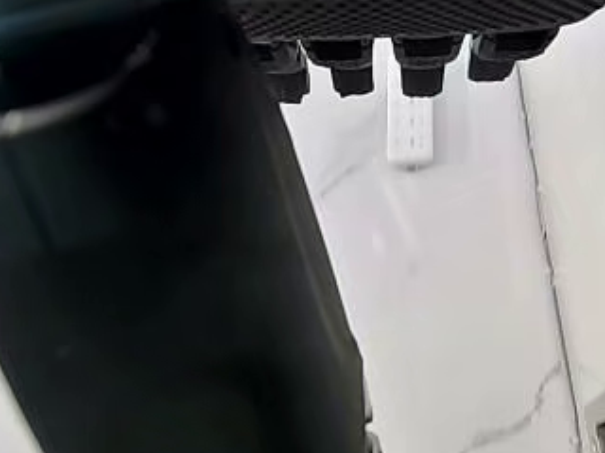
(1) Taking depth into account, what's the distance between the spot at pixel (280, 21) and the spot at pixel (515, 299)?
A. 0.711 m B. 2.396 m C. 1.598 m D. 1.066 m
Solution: A
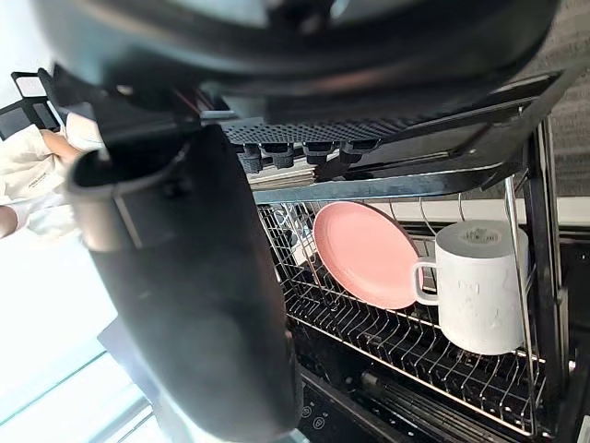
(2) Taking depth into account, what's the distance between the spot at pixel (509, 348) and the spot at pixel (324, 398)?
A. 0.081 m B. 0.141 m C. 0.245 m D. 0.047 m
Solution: C
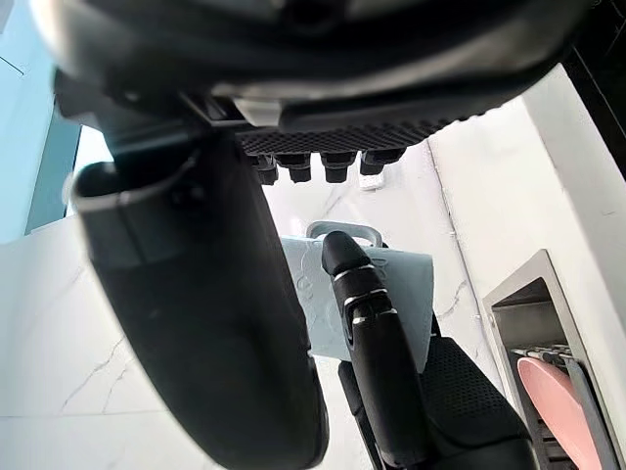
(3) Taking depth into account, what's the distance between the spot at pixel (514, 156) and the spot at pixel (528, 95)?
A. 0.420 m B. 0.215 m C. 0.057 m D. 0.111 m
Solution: C
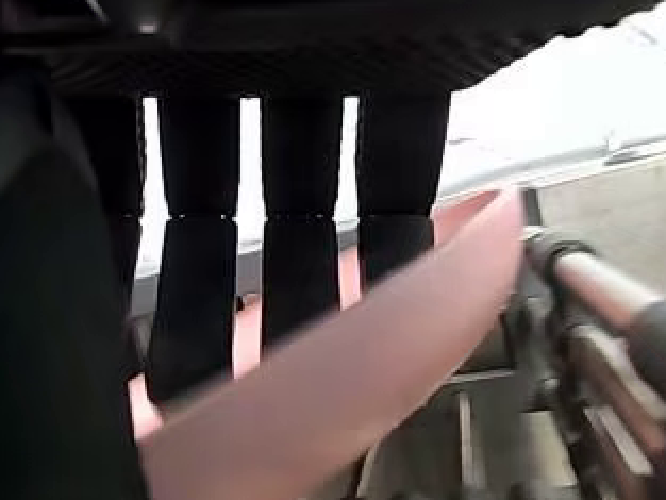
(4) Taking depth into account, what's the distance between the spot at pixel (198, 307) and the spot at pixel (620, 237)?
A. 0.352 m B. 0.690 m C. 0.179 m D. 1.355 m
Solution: C
